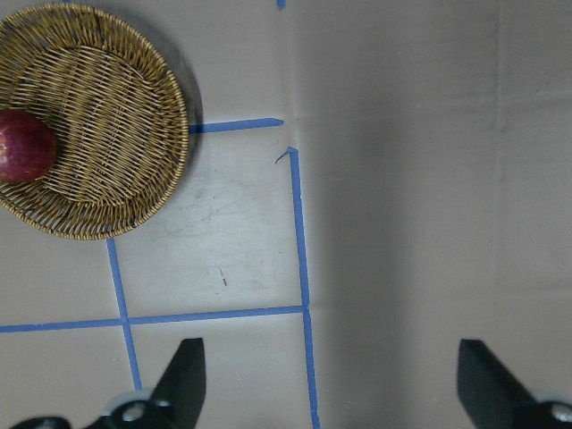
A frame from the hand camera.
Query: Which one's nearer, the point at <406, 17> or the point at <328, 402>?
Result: The point at <406, 17>, it seems.
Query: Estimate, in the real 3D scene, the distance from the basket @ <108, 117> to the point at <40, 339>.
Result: Straight line: 12.5 inches.
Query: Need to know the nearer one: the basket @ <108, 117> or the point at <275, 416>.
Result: It looks like the basket @ <108, 117> is nearer.
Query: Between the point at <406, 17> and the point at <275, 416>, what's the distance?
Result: About 21.0 inches.
